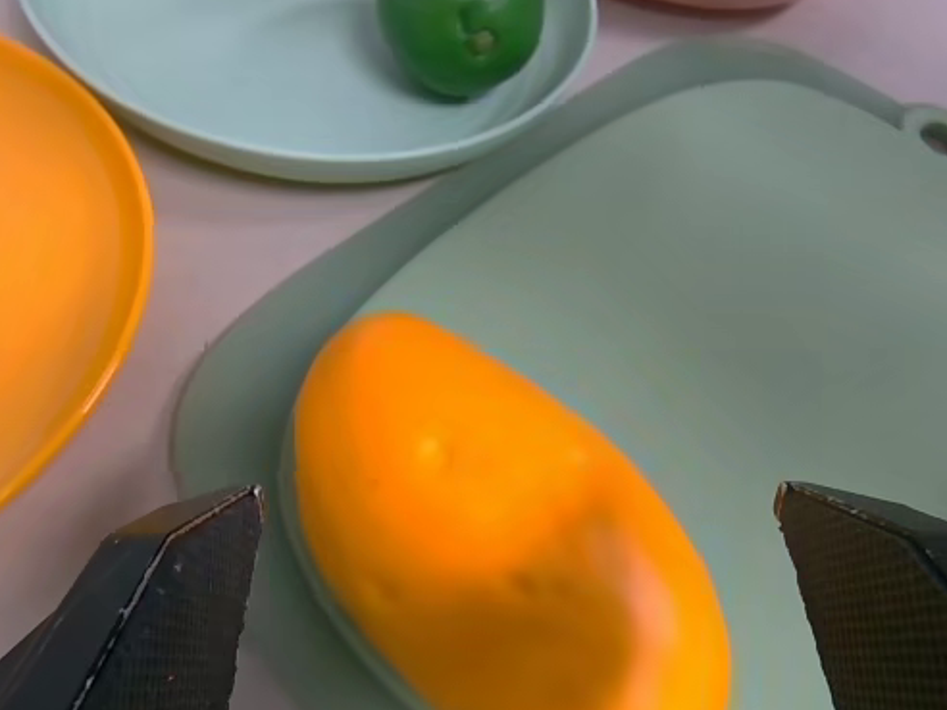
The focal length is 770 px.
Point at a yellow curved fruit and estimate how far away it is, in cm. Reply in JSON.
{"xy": [489, 541], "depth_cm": 11.9}
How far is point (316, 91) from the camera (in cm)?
24.3
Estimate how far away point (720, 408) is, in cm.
20.6
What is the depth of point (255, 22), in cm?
25.7
